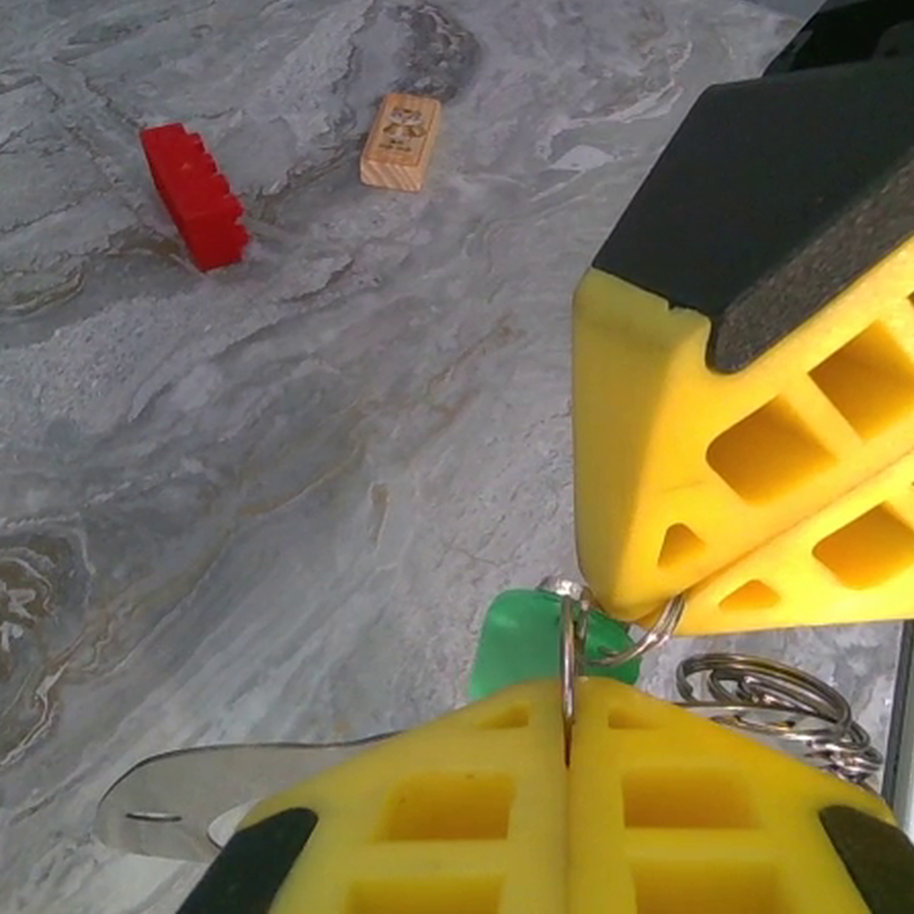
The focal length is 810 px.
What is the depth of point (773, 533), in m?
0.085
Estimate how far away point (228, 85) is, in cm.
43.2
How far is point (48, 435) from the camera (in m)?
0.297
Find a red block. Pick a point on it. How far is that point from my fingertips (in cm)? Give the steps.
Where the fingertips would meet: at (562, 726), depth ≈ 9.3 cm
Red block: at (201, 205), depth ≈ 33.6 cm
Forward = object depth - fingertip depth = 33.6 - 9.3 = 24.3 cm
Right of the fingertips ≈ -14.8 cm
Down from the fingertips ≈ -12.6 cm
Straight-line distance = √(forward² + right² + down²) = √(24.3² + (-14.8)² + (-12.6)²) = 31.1 cm
